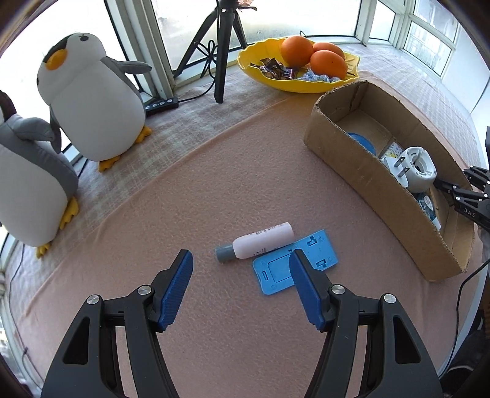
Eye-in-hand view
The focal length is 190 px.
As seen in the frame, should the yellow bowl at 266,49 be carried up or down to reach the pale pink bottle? down
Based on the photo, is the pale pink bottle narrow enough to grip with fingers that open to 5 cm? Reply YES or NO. YES
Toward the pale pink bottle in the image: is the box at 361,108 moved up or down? down
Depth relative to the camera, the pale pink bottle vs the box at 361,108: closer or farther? closer
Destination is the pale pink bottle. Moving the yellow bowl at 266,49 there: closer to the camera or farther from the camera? closer
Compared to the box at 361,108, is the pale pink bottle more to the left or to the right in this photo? left
